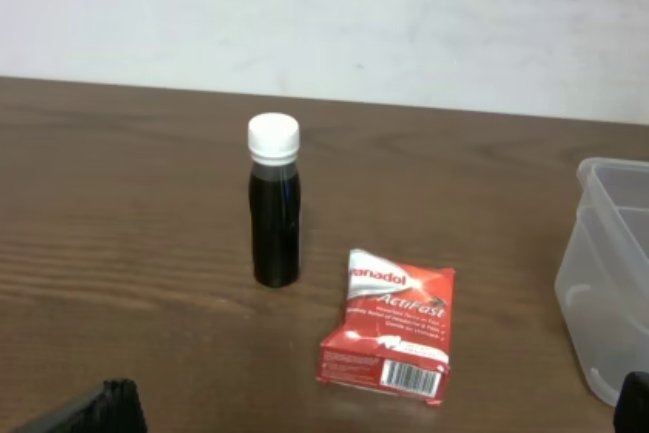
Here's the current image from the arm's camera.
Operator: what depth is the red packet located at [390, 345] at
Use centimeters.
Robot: 26.7 centimetres
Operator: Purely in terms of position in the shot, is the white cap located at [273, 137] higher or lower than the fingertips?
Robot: higher
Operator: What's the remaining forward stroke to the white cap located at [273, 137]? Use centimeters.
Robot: 20.8 centimetres
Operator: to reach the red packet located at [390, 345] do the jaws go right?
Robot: yes
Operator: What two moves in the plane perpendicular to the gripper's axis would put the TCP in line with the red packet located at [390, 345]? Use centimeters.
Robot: right: 1.3 centimetres, down: 10.3 centimetres
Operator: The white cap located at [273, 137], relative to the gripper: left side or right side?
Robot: left
